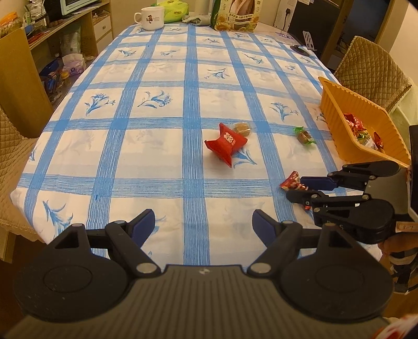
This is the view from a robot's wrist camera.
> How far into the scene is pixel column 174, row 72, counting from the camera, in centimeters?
About 38.9cm.
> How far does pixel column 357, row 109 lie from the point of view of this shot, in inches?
14.8in from the camera.
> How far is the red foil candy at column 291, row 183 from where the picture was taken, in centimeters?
Its depth is about 24.7cm.
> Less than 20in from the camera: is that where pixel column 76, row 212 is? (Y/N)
Y
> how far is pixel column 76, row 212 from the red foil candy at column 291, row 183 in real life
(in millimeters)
About 286mm apart.
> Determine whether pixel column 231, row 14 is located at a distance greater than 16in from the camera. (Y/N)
Y
